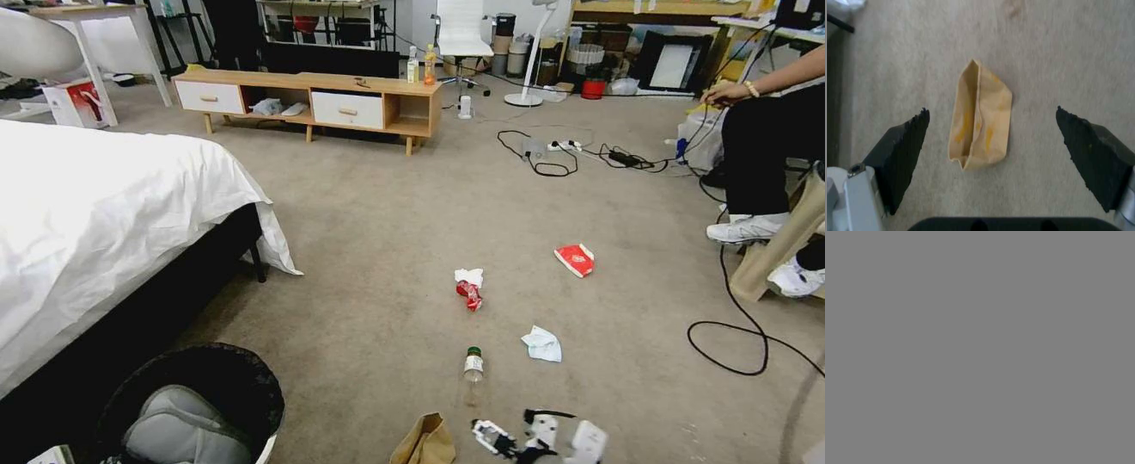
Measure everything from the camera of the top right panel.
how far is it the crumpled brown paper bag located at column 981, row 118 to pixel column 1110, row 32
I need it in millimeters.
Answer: 261 millimeters
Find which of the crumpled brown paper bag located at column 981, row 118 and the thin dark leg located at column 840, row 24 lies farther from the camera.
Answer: The thin dark leg
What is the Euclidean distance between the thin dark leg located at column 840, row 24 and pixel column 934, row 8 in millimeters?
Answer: 592 millimeters
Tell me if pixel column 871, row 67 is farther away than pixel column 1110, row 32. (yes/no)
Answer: Yes
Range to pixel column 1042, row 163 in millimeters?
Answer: 304 millimeters
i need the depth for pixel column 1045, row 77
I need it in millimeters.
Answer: 310 millimeters
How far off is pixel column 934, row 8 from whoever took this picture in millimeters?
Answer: 476 millimeters
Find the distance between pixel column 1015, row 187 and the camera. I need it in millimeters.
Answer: 325 millimeters
